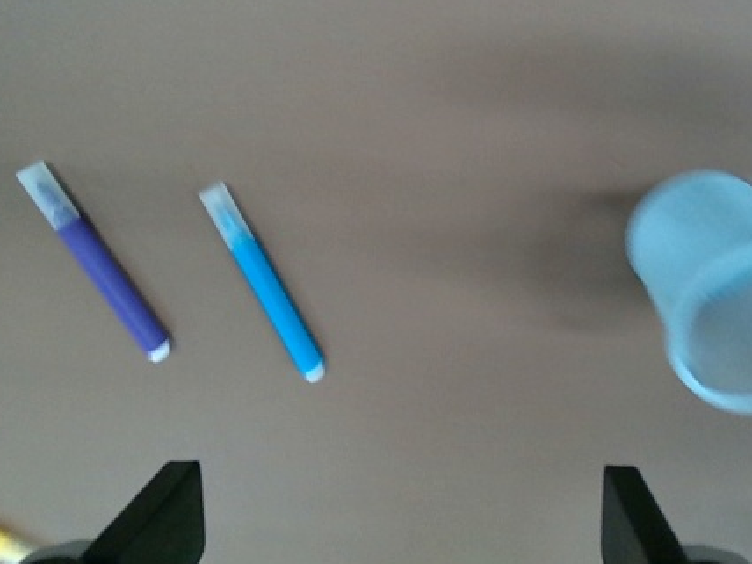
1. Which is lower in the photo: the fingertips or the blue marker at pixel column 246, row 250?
The fingertips.
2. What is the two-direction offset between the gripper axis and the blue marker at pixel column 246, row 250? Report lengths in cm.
Left by 10.5 centimetres, up by 2.5 centimetres.
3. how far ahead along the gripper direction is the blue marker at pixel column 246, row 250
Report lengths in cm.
22.5 centimetres.
